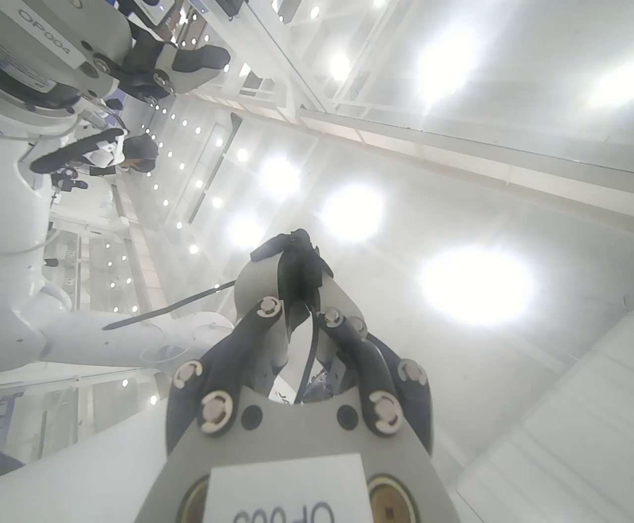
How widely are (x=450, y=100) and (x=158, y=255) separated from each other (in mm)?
7913

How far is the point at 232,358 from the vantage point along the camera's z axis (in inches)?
2.91

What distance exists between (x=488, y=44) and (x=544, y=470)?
6089 mm

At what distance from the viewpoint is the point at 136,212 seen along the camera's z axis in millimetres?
7450

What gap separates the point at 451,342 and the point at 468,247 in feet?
4.848

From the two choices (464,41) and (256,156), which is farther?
(256,156)

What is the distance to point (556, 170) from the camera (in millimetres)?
3036

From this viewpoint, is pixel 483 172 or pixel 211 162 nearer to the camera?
pixel 483 172

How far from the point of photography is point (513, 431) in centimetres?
331.2

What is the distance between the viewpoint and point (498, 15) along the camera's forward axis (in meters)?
3.345

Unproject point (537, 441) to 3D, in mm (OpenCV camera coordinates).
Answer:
(3249, 2538, 3081)

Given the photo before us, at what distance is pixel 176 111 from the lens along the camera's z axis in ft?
23.088

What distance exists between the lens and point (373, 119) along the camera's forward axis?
4.255 metres

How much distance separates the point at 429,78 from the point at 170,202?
7118 millimetres

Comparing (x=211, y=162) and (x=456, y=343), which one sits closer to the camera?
(x=456, y=343)

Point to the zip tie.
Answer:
(314,347)

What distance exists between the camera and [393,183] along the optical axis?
4062 millimetres

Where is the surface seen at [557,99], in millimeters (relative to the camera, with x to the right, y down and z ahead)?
(3412, -2155, 2975)
